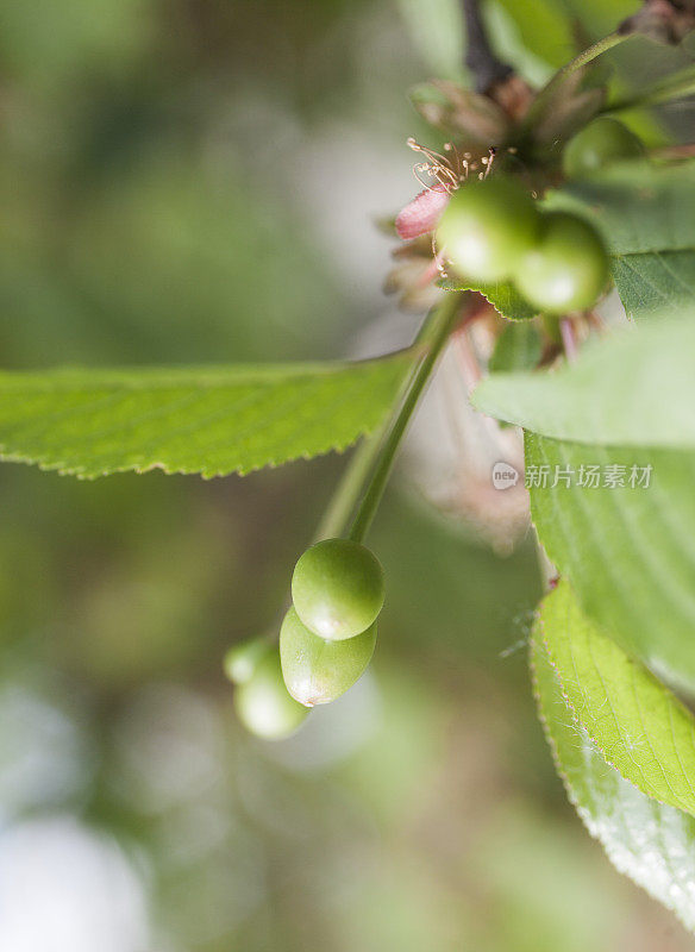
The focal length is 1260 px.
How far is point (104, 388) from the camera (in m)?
0.14
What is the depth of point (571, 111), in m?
0.13
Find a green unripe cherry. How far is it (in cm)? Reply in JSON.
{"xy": [487, 229], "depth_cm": 10.6}
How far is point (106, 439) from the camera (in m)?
0.13
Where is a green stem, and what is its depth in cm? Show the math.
Position in the image: (406, 411)
Edges: (354, 539), (454, 294)
Apparent span = sqrt((454 - 354)^2 + (539 - 294)^2) = 265 px
Real span ≈ 2.7 cm
Distance = focal length * real span / apparent span = 1260 * 2.7 / 265 = 12.8 cm
